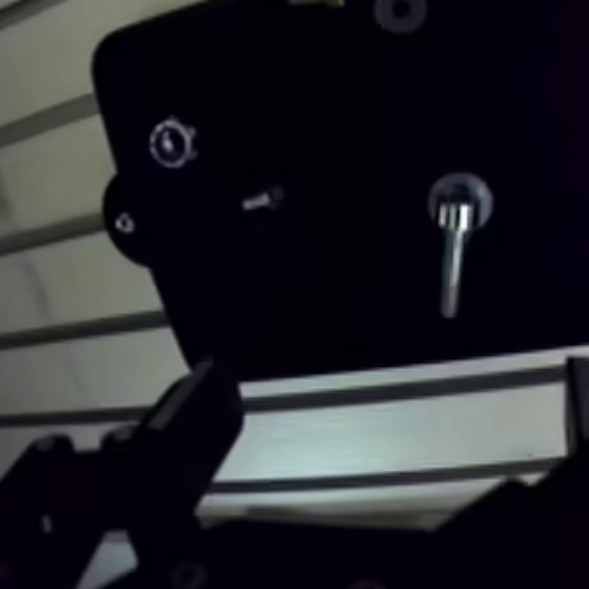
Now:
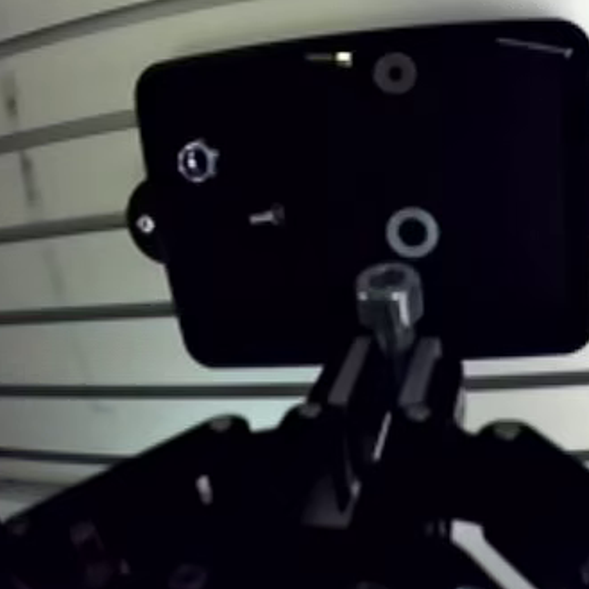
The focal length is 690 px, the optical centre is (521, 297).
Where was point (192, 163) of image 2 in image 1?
[168, 145]
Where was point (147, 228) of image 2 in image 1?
[127, 228]
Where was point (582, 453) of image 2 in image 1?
out of view
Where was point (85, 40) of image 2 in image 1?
[35, 20]
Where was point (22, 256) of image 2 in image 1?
[1, 274]
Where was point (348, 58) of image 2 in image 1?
out of view
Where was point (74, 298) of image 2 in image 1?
[62, 314]
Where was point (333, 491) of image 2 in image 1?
out of view
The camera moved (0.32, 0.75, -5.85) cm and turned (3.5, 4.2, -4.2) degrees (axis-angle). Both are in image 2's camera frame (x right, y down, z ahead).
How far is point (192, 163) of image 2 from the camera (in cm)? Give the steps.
Match in image 1: (168, 145)
Lens distortion: too large to triangulate
Depth ~ 28.0 cm
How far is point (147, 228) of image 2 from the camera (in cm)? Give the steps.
Match in image 1: (127, 228)
Lens distortion: too large to triangulate
Depth ~ 29.2 cm
